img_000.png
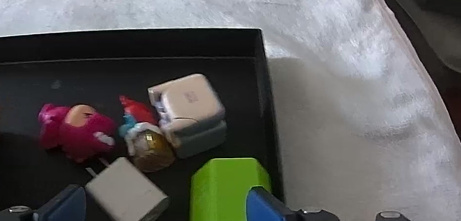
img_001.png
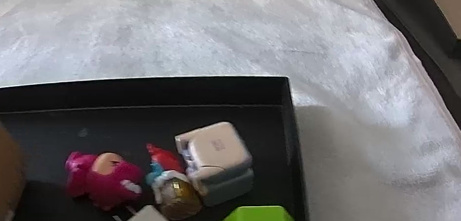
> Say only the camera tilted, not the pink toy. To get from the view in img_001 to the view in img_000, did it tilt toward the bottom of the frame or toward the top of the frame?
toward the bottom of the frame
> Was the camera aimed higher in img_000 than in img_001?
no
